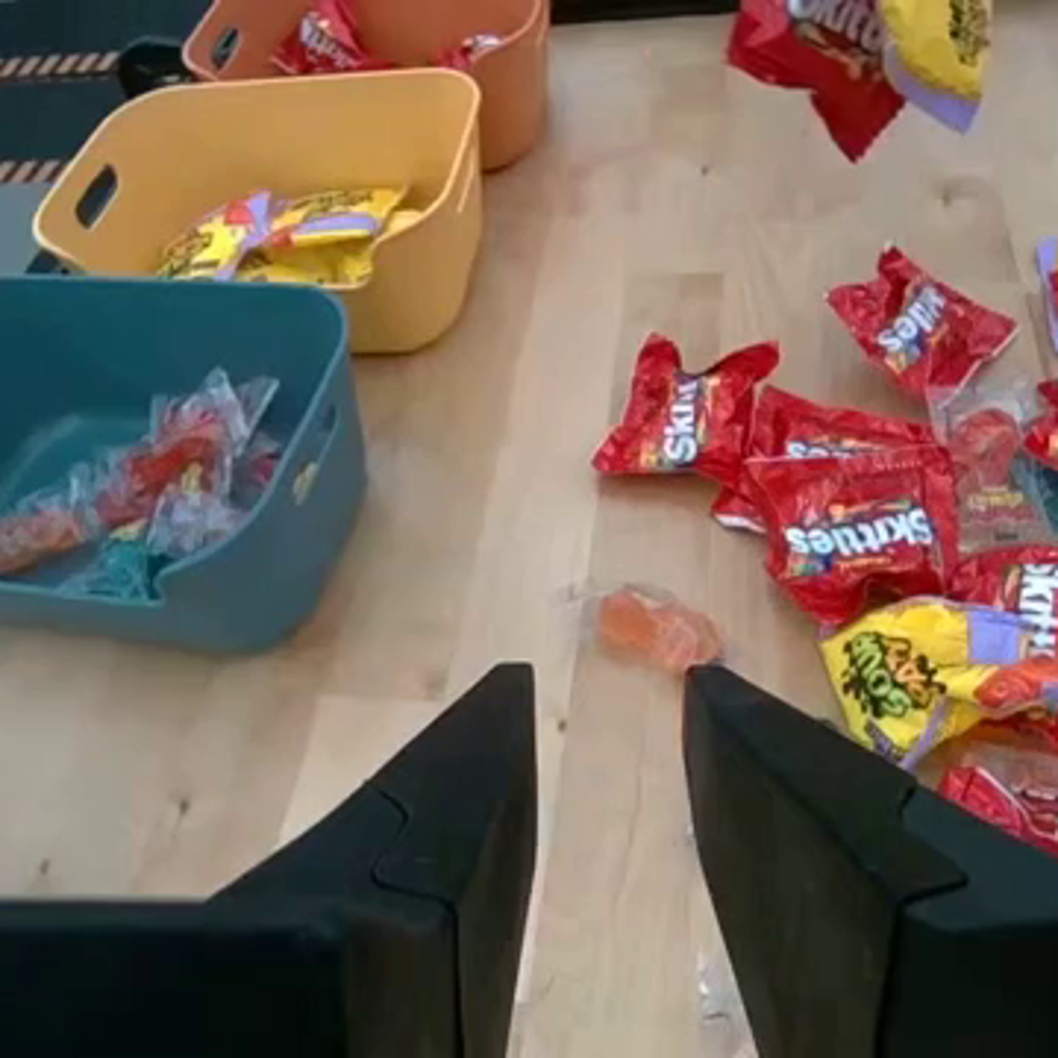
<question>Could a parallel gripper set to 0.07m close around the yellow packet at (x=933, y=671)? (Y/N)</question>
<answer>Y.</answer>
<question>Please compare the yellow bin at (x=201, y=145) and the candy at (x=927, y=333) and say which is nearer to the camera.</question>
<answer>candy</answer>
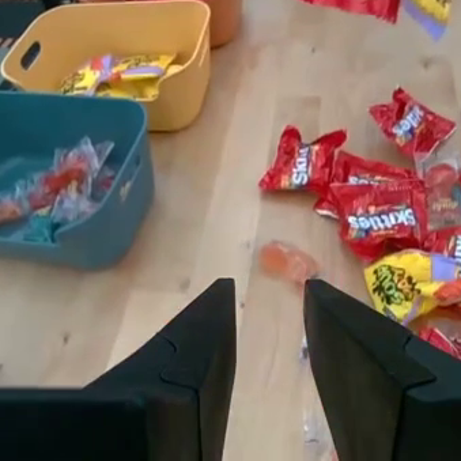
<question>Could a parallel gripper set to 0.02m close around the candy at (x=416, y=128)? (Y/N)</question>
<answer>N.</answer>
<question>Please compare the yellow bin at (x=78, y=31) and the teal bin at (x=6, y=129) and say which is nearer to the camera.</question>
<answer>teal bin</answer>
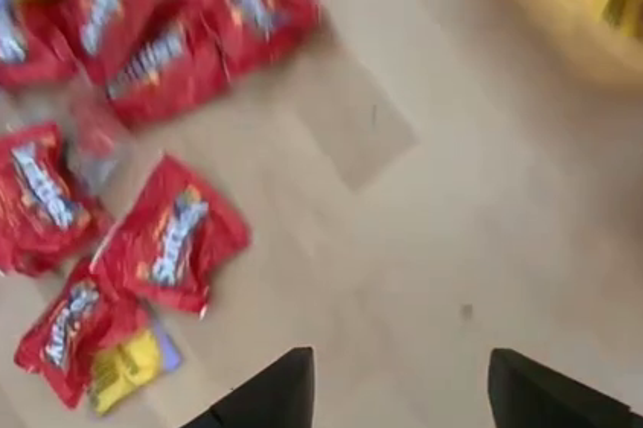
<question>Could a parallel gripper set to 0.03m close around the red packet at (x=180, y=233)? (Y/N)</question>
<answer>N.</answer>
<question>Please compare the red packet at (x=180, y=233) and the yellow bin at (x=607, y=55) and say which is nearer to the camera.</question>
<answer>yellow bin</answer>
